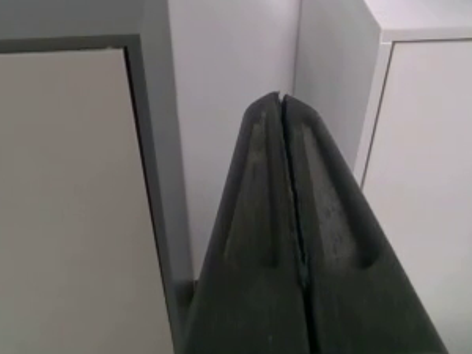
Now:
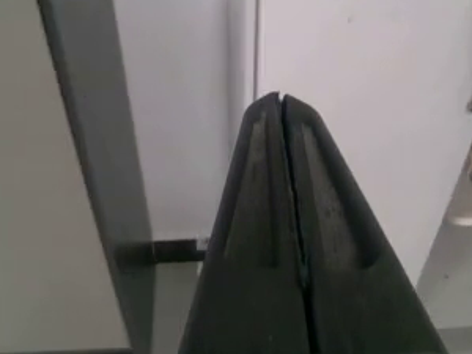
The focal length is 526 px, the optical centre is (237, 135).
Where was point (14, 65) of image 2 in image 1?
[91, 133]
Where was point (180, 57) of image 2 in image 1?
[240, 93]
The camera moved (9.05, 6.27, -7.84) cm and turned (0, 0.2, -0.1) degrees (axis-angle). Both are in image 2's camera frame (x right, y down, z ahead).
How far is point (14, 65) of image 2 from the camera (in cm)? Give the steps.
Same point in image 1: (91, 133)
Lens distortion: small
Without the rotation = (91, 133) rotated by (0, -0.2, 0.1) degrees = (89, 133)
Shift in x = 89 - 14 = 75 px
Pixels from centre = 89 - 237 = -148 px
Depth = (focal length · move right - pixels from centre · move ahead) / shift = (526 · 9.05 - (-148) · (-7.84)) / 75 = (4760.3 - 1160.32) / 75 = 3599.98 / 75 = 48.0 cm
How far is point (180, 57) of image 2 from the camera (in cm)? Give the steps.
Same point in image 1: (240, 93)
Lens distortion: small
Without the rotation = (240, 93) rotated by (0, -0.2, 0.1) degrees = (238, 93)
Shift in x = 238 - 180 = 58 px
Pixels from centre = 238 - 237 = 1 px
Depth = (focal length · move right - pixels from centre · move ahead) / shift = (526 · 9.05 - 1 · (-7.84)) / 58 = (4760.3 - (-7.84)) / 58 = 4768.14 / 58 = 82.2 cm
